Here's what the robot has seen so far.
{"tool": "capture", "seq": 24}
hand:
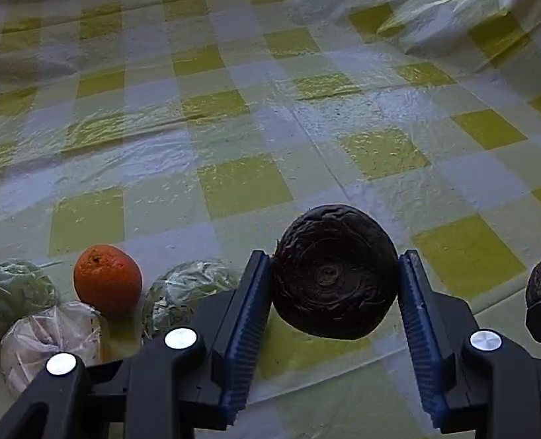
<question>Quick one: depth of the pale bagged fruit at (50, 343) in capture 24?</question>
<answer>approx. 16.5 cm</answer>
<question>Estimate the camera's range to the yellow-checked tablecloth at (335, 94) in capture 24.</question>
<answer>approx. 36.7 cm</answer>
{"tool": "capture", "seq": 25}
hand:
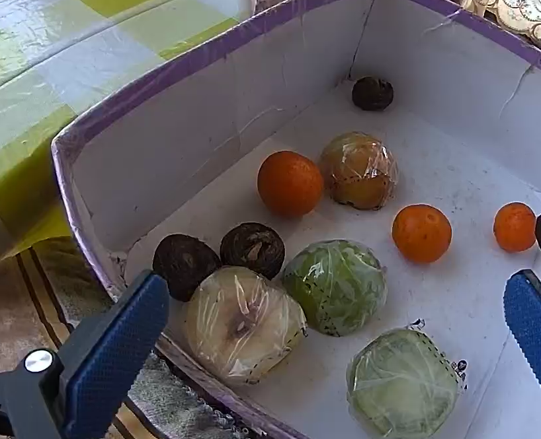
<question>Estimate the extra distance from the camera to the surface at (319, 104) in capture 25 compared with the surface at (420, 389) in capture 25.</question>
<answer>approx. 17.0 cm</answer>
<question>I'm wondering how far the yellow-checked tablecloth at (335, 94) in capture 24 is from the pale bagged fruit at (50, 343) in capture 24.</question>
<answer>approx. 31.5 cm</answer>
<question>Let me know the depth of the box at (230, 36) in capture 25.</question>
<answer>approx. 21.0 cm</answer>
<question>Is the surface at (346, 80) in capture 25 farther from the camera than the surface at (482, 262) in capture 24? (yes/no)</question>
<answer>yes</answer>
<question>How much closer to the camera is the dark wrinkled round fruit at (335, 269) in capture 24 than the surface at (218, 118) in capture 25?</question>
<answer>13.2 cm</answer>
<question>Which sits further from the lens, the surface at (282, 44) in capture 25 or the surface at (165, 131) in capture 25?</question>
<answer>the surface at (282, 44) in capture 25</answer>
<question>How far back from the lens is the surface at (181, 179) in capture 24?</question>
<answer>approx. 28.8 cm</answer>
